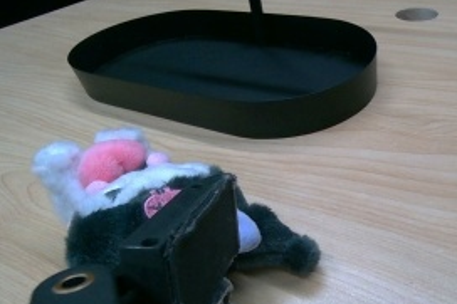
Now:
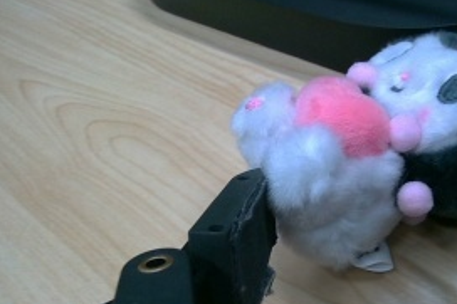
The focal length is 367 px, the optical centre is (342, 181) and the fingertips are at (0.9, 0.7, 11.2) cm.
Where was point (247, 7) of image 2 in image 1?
[163, 95]
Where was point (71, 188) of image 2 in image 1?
[14, 228]
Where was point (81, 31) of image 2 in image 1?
[26, 119]
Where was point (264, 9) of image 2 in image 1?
[175, 95]
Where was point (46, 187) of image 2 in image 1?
out of view
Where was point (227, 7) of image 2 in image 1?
[148, 96]
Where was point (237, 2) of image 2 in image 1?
[156, 92]
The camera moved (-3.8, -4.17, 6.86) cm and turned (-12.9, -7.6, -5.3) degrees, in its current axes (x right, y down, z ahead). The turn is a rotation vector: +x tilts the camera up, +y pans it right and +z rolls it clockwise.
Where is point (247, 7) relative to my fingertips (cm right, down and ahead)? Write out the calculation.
In image 1: (163, 95)
Lens distortion: small
Corrected for the turn = (163, 95) rotated by (12.9, 7.6, 5.3) degrees = (220, -6)
Shift in x = 220 - 247 = -27 px
Pixels from centre = 220 - 342 = -122 px
Depth = (focal length × move right - pixels from centre × move ahead) / shift = (367 × (-3.8) - (-122) × 6.86) / (-27) = (-1394.6 - (-836.92)) / (-27) = -557.68 / (-27) = 20.7 cm
Right of the camera = (x - centre x) × depth / focal length = (247 - 342) × 20.7 / 367 = -5.4 cm
Down from the camera = (y - centre y) × depth / focal length = (7 - 181) × 20.7 / 367 = -9.8 cm
Offset = (right, down, depth) - fingertips = (-5.4, -9.8, 20.7) - (0.9, 0.7, 11.2) = (-6.3, -10.5, 9.5) cm
If I closed now, would that point be between the fingertips? no
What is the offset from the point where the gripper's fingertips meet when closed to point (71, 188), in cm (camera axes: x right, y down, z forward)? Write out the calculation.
In image 1: (14, 228)
Lens distortion: small
Corrected for the turn = (14, 228) rotated by (12.9, 7.6, 5.3) degrees = (92, 119)
Shift in y = 119 - 188 = -69 px
Pixels from centre = 119 - 181 = -62 px
Depth = (focal length × move down - pixels from centre × move ahead) / shift = (367 × (-4.17) - (-62) × 6.86) / (-69) = (-1530.39 - (-425.32)) / (-69) = -1105.07 / (-69) = 16.0 cm
Right of the camera ≈ -12.0 cm
Down from the camera ≈ 0.3 cm
Offset = (right, down, depth) - fingertips = (-12.0, 0.3, 16.0) - (0.9, 0.7, 11.2) = (-12.9, -0.4, 4.8) cm
If I closed now, would that point be between the fingertips? no
